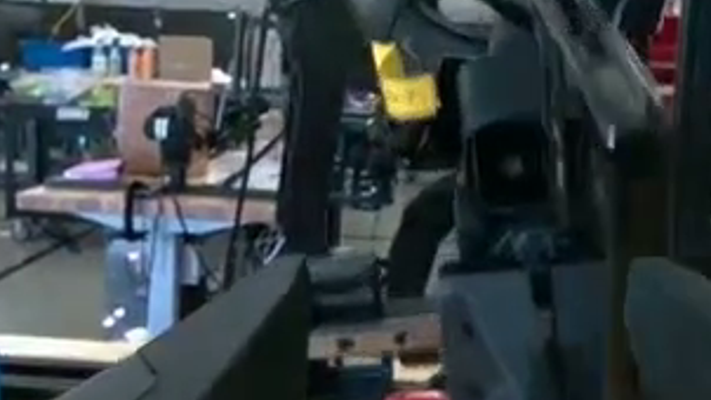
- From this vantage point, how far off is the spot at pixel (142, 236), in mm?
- 2187 millimeters
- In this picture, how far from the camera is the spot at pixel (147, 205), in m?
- 2.115 meters
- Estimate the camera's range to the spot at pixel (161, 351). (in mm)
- 77 millimeters
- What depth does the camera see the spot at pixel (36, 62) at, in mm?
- 4409 millimeters
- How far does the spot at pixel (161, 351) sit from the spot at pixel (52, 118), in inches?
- 175.5 inches
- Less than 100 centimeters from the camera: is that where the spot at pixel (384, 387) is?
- Yes
